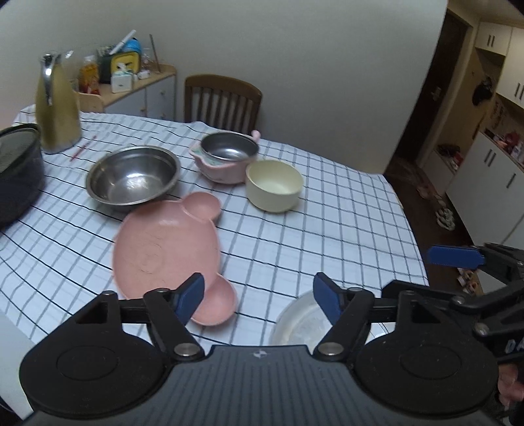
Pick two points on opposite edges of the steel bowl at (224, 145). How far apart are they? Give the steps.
True size: about 12.3 cm
Opposite edges: (200, 143), (258, 150)
Apparent size = sqrt((258 - 200)^2 + (150 - 143)^2) = 58 px
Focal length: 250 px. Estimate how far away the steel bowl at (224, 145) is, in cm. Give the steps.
Distance = focal length * true size / apparent size = 250 * 12.3 / 58 = 53.0 cm
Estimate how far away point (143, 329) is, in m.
0.271
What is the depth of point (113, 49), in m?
0.868
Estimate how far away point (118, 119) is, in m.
0.655
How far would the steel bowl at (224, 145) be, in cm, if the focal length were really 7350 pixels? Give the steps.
Distance = focal length * true size / apparent size = 7350 * 12.3 / 58 = 1558.7 cm
